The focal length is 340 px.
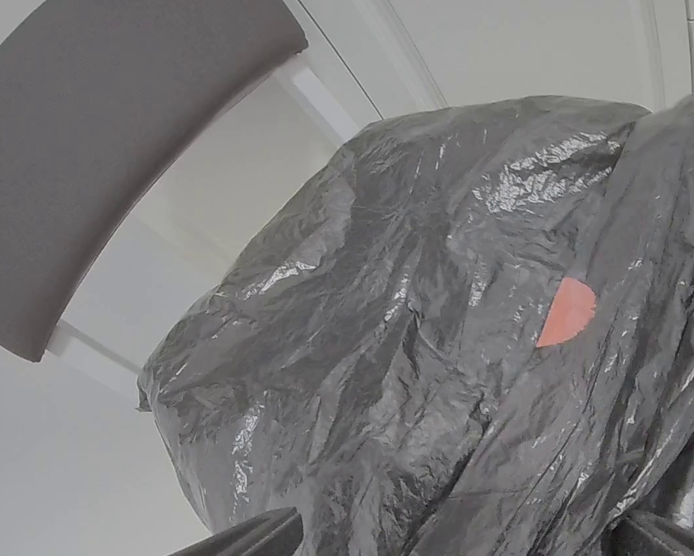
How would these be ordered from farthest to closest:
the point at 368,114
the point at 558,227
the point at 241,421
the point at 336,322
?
the point at 368,114, the point at 336,322, the point at 241,421, the point at 558,227

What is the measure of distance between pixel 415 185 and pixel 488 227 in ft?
0.259

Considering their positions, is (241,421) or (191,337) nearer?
(241,421)

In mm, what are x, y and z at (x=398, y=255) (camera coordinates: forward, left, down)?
(217, -32, -14)

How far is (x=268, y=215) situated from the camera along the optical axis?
53.8 centimetres

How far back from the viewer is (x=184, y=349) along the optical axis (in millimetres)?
253

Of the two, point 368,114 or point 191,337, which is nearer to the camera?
point 191,337

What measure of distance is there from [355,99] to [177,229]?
348mm

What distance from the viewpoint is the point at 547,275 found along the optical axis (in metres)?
0.142

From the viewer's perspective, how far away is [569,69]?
325 mm

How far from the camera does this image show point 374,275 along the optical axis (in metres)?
0.220

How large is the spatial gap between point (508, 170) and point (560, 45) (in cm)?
28.5

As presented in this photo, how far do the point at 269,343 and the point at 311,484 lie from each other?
102mm

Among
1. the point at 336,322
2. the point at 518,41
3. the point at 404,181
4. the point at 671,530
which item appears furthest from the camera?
the point at 518,41

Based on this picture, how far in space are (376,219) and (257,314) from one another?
0.107 m

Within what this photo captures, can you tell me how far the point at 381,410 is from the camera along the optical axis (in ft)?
0.495

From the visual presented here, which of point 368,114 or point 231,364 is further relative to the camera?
point 368,114

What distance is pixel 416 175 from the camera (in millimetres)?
244

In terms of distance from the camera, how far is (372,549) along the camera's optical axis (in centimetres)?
10.4

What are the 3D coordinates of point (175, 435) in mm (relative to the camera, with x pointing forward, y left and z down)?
(205, 117, 95)

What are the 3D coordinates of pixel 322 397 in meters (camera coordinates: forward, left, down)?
(0.170, 0.014, 0.059)

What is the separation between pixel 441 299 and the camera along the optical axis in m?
0.177

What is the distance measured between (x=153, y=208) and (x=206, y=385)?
0.425 metres
